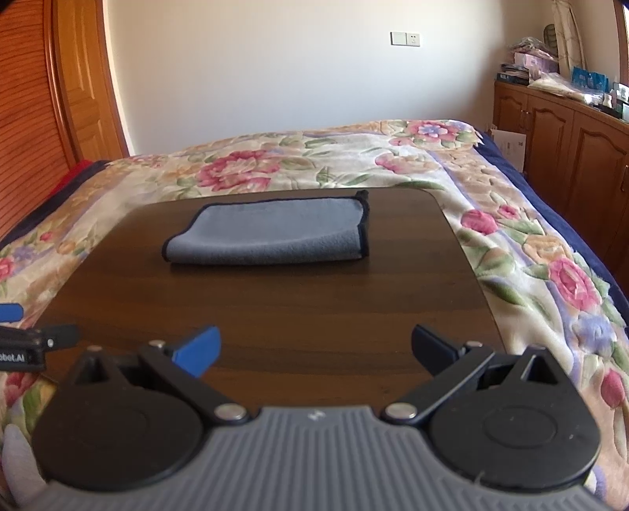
[request] farther from camera: the board near (274, 314) or pixel (97, 171)? Use a full sentence.
[reply] Of the board near (274, 314) and pixel (97, 171), the more remote from the camera is pixel (97, 171).
[request] What's the distance to pixel (328, 22) from the camera position? Use a full sentence.
[reply] By my estimate, pixel (328, 22) is 124.2 cm from the camera.
[request] Report the depth value at pixel (97, 155). Use a full sentence.
[reply] The estimated depth of pixel (97, 155) from the camera is 139.4 cm.
[request] How far away from the viewer does pixel (345, 133) sit? Use a full sentence.
[reply] Along the camera's viewing axis, pixel (345, 133) is 88.4 cm out.
[request] Pixel (246, 100) — depth? Use a full sentence.
[reply] The depth of pixel (246, 100) is 155.0 cm.
